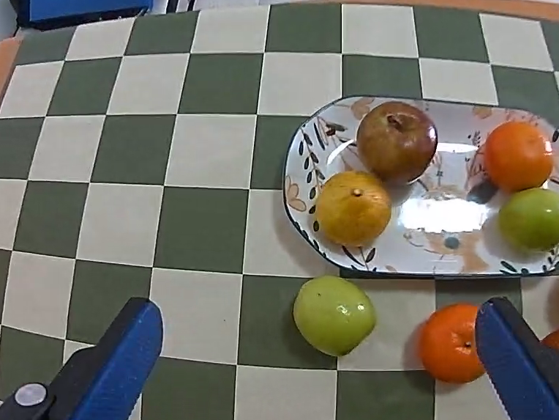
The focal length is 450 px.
Estimate the camera's range to the plate at pixel 441,229. A rough figure will do.
Approx. 367 mm.
Let's figure out how wide the dark red apple at pixel 396,133 is. A rough figure will do.
Approx. 62 mm.
Edge to edge, how wide is the smooth round green fruit at pixel 331,308? A rough figure will do.
Approx. 59 mm.
need distance the dark red apple at pixel 396,133 to the smooth round green fruit at pixel 331,308
A rough figure will do.
Approx. 139 mm.
How far is it from the plate at pixel 441,229 over to the orange at pixel 449,358? A rough figure will do.
Approx. 113 mm.
